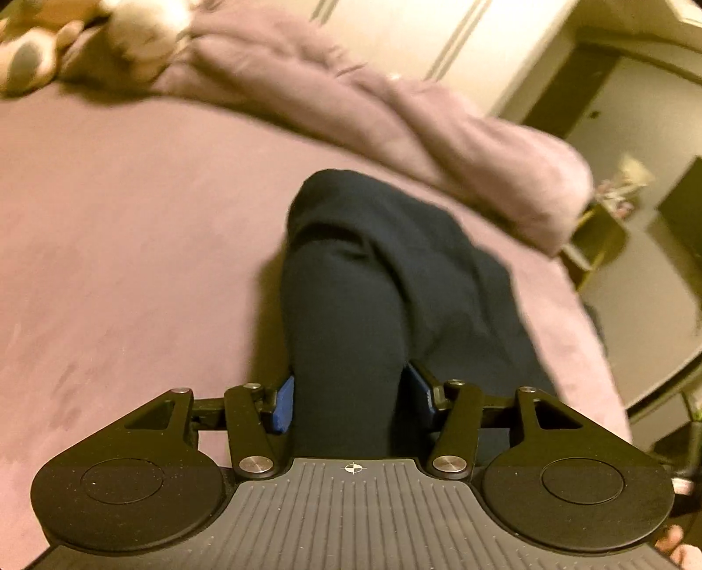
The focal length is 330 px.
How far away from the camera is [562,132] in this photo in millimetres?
2443

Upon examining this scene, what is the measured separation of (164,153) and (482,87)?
6.695 feet

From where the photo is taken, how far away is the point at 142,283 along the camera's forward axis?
0.805 feet

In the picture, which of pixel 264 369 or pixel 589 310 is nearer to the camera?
pixel 264 369

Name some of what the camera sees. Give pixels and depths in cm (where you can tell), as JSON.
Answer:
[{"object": "dark navy garment", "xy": [377, 280]}, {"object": "mauve bed", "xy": [131, 228], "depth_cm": 27.5}, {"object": "crumpled mauve duvet", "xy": [395, 114], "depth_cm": 58.6}, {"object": "small box", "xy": [596, 236], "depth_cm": 181.7}]

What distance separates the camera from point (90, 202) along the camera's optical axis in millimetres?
268

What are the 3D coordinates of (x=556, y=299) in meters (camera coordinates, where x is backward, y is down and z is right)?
(-0.581, 0.020, 0.425)

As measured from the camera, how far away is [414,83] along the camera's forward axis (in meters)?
0.900

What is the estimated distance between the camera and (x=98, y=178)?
0.965 ft

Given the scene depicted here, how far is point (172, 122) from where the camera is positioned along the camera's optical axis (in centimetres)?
43.8

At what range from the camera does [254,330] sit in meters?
0.268

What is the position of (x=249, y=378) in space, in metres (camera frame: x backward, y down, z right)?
(-0.237, 0.068, -0.078)

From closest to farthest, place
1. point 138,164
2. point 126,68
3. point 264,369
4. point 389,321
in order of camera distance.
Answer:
point 389,321
point 264,369
point 138,164
point 126,68

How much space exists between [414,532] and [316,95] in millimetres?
634

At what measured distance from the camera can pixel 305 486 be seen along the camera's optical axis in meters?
0.055

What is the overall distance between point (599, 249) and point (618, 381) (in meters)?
0.906

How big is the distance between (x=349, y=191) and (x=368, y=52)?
1.975m

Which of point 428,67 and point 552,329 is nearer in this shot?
point 552,329
